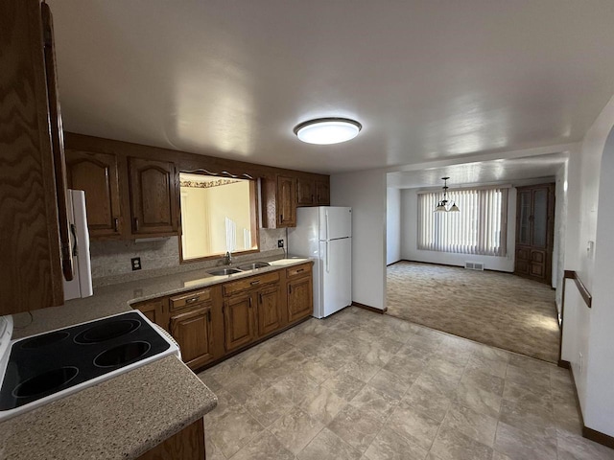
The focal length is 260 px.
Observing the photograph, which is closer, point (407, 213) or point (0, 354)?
point (0, 354)

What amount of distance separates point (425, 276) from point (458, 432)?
4.61 m

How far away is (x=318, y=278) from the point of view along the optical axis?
3.73 metres

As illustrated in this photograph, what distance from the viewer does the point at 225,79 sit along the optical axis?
126cm

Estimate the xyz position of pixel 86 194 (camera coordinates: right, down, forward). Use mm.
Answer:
(-1753, -286, 2070)

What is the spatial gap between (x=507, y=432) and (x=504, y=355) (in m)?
1.20

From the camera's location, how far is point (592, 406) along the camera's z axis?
1765mm

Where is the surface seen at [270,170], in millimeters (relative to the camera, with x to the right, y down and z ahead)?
(-506, -821, 3559)

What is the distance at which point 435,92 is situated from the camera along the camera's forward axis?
1.42 meters

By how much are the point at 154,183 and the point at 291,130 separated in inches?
56.4

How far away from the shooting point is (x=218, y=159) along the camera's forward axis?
302cm

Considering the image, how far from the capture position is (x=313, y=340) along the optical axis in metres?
3.15

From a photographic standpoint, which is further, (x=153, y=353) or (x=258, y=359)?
(x=258, y=359)

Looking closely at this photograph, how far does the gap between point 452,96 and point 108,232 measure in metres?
2.71

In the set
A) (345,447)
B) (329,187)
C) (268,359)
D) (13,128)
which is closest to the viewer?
(13,128)

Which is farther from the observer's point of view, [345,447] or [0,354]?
[345,447]

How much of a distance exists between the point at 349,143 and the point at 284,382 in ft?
7.54

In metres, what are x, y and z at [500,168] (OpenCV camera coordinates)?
(2.90, -0.93, 3.90)

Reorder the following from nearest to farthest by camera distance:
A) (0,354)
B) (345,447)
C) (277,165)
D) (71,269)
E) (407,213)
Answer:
1. (71,269)
2. (0,354)
3. (345,447)
4. (277,165)
5. (407,213)

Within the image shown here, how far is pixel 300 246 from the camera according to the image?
154 inches

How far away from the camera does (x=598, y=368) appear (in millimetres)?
1737

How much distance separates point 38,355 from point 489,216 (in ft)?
25.3

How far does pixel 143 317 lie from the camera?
1688 mm
